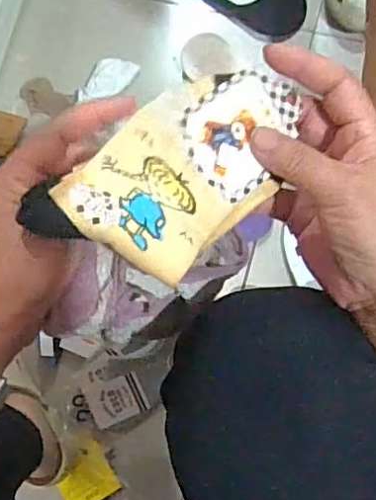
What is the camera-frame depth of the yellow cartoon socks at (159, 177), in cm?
31.8
